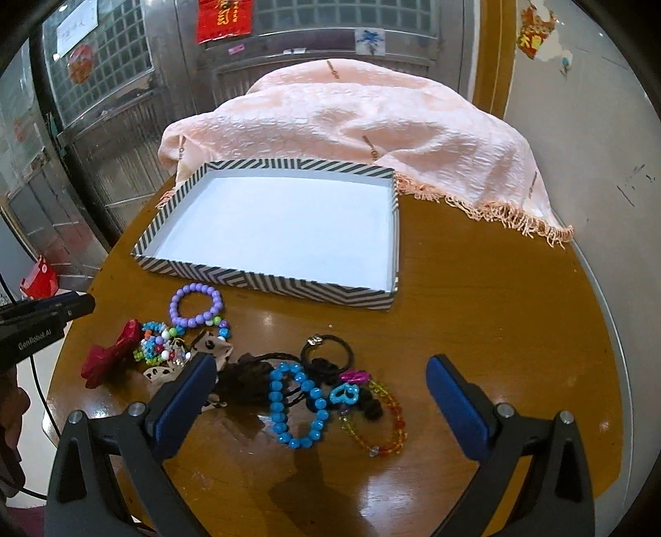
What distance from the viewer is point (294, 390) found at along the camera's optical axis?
20.4 cm

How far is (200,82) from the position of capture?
520mm

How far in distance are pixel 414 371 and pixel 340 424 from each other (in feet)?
0.271

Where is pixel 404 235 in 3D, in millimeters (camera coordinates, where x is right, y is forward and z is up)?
(111, 315, 61)

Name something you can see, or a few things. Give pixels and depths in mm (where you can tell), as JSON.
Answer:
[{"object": "blue bead bracelet", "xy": [296, 407]}, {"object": "amber bead bracelet", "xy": [384, 417]}, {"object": "black hair tie", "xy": [326, 351]}, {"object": "red bow", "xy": [108, 355], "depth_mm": 199}, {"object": "peach fringed scarf", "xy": [372, 128], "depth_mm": 368}, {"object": "purple bead bracelet", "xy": [195, 305]}]

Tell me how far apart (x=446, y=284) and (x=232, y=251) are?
10.31 inches

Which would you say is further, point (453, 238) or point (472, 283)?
point (453, 238)

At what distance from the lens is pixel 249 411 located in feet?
0.637

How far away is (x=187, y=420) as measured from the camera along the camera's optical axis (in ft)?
0.245

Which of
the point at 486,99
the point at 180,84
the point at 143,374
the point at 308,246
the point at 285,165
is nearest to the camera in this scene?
the point at 143,374

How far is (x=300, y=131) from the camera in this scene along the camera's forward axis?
14.67 inches

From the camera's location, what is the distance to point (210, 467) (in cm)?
16.1

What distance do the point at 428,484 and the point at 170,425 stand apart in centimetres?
20.2

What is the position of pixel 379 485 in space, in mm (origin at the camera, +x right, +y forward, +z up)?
(48, 151, -164)

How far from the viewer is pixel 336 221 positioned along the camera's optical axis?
1.077 feet

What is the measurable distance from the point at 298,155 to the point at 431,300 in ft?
1.123

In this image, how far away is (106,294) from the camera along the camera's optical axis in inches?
11.02

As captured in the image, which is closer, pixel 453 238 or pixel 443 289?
pixel 443 289
